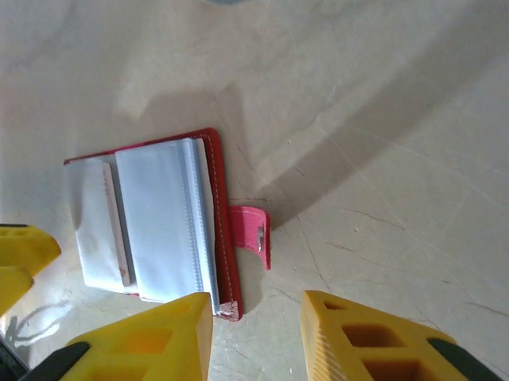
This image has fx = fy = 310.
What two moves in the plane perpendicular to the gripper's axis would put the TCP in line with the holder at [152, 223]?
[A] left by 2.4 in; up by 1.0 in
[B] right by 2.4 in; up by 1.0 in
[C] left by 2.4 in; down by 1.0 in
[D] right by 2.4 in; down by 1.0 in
[C]
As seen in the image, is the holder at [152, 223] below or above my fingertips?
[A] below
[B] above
[B]
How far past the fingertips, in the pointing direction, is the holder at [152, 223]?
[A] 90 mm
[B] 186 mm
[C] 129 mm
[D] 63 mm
[A]
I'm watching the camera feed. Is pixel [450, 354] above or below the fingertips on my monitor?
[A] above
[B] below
[B]
